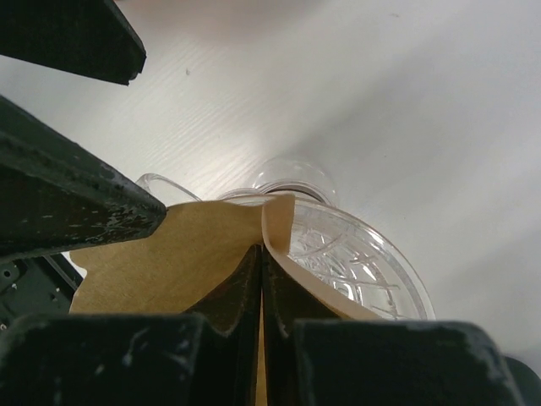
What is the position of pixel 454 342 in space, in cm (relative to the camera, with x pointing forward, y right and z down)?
(3.2, 1.8, 1.3)

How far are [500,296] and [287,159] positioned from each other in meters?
0.24

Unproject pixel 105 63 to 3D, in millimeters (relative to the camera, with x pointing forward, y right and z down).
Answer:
(90, -45, -39)

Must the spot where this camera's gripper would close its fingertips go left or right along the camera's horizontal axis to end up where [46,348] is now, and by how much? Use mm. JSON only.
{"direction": "left", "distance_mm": 18}

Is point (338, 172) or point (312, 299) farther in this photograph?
point (338, 172)

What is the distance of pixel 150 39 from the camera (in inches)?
11.09

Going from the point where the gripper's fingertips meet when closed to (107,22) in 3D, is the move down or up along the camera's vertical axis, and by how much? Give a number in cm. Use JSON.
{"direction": "up", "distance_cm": 6.6}

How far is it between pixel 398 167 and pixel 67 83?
30.6 cm

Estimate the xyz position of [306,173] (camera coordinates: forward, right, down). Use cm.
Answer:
(29.8, 3.2, -2.9)

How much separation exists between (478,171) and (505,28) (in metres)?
0.11

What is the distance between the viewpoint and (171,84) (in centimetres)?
28.9

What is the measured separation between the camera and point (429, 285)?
12.29 inches

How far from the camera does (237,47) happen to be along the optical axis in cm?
27.8

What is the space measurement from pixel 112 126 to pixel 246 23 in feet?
0.49

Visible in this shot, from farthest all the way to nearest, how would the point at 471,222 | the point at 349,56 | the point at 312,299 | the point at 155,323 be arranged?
the point at 471,222, the point at 349,56, the point at 312,299, the point at 155,323

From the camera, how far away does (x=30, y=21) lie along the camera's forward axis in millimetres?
77

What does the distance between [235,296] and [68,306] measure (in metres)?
0.34

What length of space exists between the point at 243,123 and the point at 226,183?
56 mm

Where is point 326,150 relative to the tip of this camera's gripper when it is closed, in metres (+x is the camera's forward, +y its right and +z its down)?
(0.143, 0.053, -0.068)

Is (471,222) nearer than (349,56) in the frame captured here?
No

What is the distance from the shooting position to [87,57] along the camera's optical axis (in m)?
0.09

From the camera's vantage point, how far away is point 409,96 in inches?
10.87

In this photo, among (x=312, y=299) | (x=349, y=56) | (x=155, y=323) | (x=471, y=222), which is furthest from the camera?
(x=471, y=222)

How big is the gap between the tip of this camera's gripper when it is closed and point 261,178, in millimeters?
159

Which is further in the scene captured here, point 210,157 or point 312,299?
point 210,157

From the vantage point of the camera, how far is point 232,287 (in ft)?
0.30

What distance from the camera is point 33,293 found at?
1.133 ft
